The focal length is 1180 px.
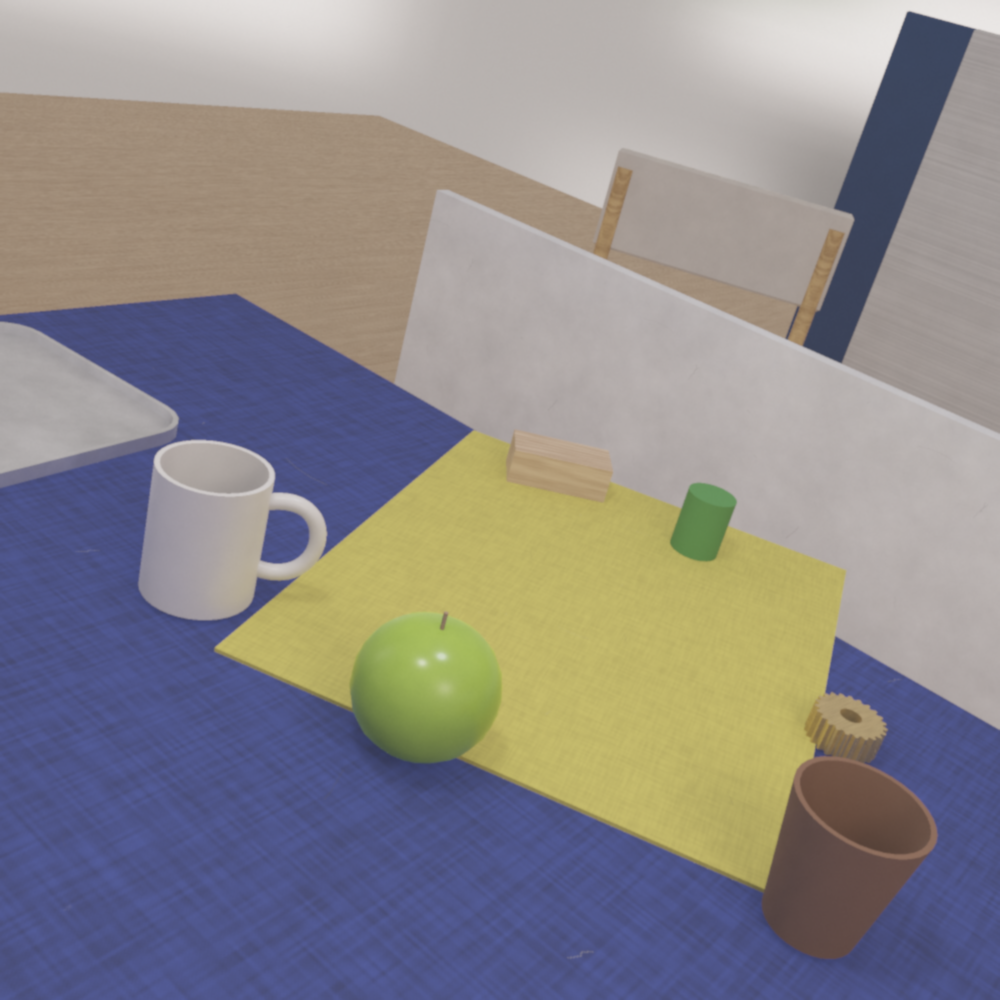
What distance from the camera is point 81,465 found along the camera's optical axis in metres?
0.824

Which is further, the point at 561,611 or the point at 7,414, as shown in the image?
the point at 7,414

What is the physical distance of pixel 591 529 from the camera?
928mm

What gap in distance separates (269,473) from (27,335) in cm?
40.7

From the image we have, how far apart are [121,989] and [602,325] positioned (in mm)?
953

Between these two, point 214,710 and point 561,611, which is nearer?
point 214,710

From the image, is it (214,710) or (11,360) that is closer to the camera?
(214,710)

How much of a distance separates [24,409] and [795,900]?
0.637m

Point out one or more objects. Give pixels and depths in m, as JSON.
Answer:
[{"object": "mug", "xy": [215, 530], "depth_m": 0.667}, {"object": "gear", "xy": [845, 728], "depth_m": 0.724}]

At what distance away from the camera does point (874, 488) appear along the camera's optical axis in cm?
114.1

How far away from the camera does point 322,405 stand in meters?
1.019

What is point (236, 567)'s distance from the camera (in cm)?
68.8

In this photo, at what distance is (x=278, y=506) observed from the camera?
0.696m

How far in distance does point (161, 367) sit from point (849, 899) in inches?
27.98

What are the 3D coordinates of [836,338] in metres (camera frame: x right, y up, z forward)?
(0.896, 0.430, 3.134)

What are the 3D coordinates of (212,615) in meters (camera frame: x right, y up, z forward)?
(-0.170, -0.068, 0.695)

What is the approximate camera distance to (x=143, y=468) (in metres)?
0.843

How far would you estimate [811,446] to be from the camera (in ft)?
3.847
